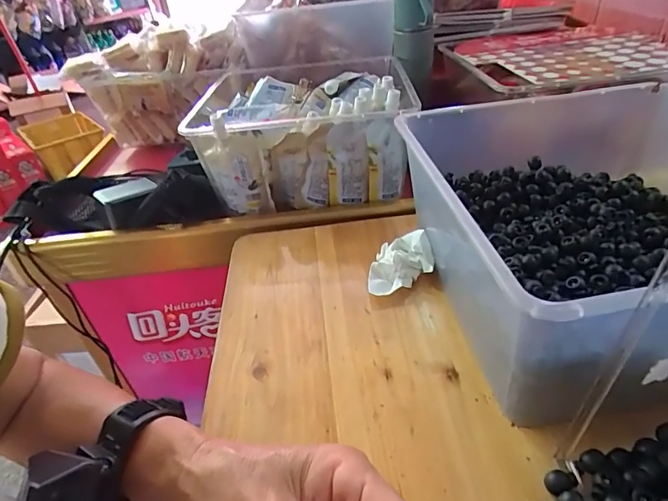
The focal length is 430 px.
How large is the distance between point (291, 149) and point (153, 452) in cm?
40.3

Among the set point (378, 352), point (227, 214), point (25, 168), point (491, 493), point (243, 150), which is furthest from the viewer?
point (25, 168)

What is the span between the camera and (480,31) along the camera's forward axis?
0.765 m

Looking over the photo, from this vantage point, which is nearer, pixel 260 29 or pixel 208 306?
pixel 208 306

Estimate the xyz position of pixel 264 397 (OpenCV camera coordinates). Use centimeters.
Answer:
(-5.6, 12.0, 35.4)

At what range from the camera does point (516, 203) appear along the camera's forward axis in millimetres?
441

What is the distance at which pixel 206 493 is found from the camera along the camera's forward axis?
0.200 metres

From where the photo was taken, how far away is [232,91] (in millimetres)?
776

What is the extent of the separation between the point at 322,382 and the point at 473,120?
30.1 centimetres

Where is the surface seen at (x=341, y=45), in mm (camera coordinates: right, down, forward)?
(14, -365, 774)

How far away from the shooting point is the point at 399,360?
37.3 cm

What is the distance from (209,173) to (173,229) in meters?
0.089

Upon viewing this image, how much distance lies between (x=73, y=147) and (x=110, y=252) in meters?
1.947

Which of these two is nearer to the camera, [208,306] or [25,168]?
[208,306]

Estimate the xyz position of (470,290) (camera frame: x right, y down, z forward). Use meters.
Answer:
(0.131, 0.039, 0.412)

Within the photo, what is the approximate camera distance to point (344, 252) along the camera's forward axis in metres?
0.515

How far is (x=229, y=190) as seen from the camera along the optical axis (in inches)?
23.09

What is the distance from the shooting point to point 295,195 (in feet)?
2.011

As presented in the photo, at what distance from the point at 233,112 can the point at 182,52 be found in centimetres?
28.0

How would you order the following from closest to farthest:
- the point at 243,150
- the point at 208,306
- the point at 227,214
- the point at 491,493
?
the point at 491,493, the point at 243,150, the point at 227,214, the point at 208,306

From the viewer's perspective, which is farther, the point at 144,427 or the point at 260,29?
the point at 260,29

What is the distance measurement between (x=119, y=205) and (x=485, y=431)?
0.521 metres

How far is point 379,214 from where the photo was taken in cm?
57.5
